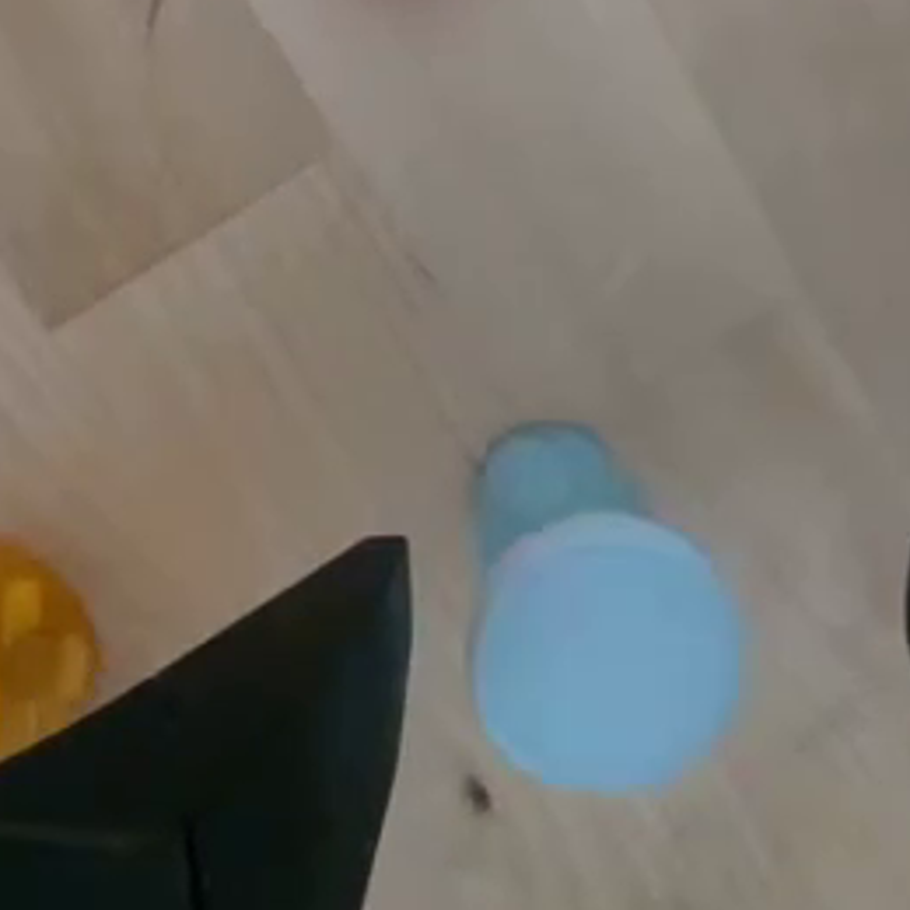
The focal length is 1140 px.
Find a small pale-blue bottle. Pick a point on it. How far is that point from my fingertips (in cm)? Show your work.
Where the fingertips would meet: at (658, 576), depth ≈ 10.9 cm
Small pale-blue bottle: at (600, 621), depth ≈ 10.5 cm
Ahead = object depth - fingertip depth = 10.5 - 10.9 = -0.4 cm
Right of the fingertips ≈ -0.6 cm
Down from the fingertips ≈ 0.3 cm
Distance = √(ahead² + right² + down²) = √((-0.4)² + (-0.6)² + 0.3²) = 0.8 cm
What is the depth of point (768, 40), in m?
0.16
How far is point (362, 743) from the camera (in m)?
0.09
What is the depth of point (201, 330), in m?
0.16
